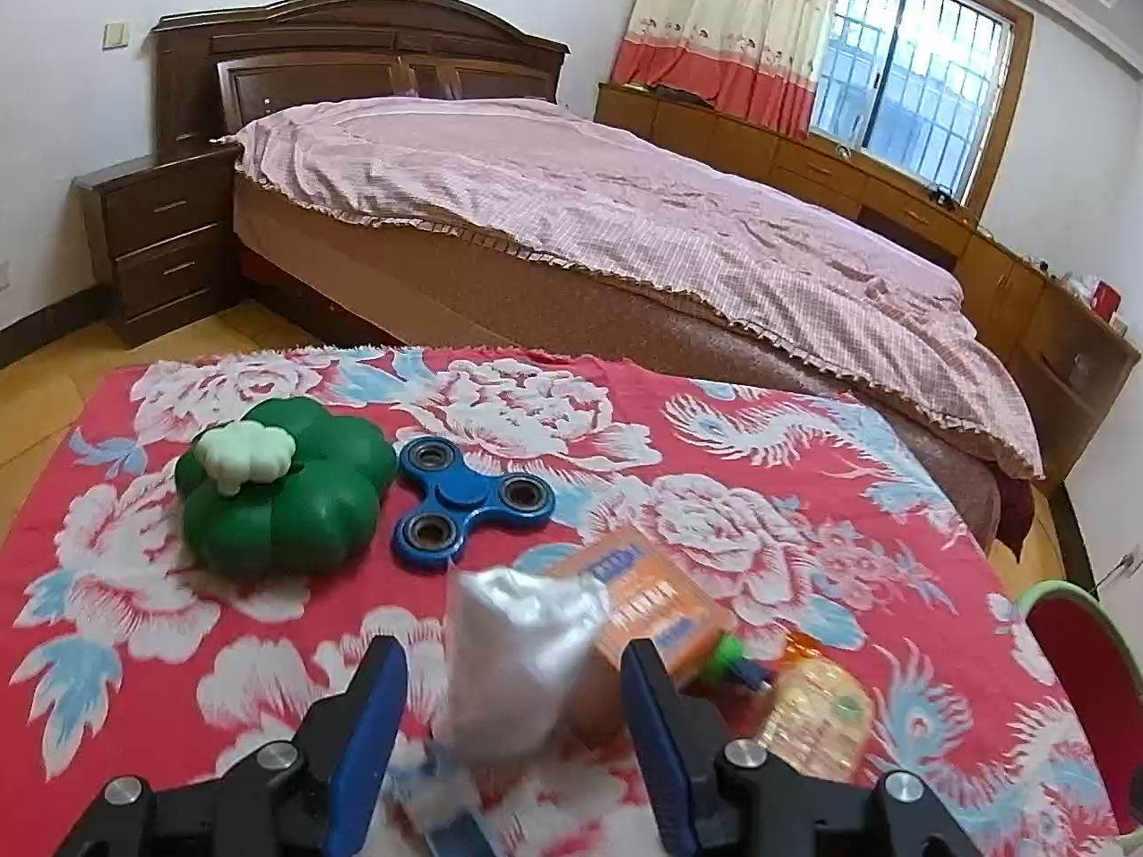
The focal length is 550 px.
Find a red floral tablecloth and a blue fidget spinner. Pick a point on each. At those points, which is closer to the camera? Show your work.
Red floral tablecloth: at (81, 724), depth ≈ 13.4 cm
Blue fidget spinner: at (470, 504), depth ≈ 22.4 cm
Compare the depths: 13.4 < 22.4
Closer: red floral tablecloth
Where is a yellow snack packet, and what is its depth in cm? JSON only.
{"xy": [815, 715], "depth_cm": 15.9}
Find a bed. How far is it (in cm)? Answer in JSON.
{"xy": [618, 213], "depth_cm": 84.9}
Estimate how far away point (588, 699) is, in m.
0.15
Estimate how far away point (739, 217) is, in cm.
115.2
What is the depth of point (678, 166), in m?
1.63
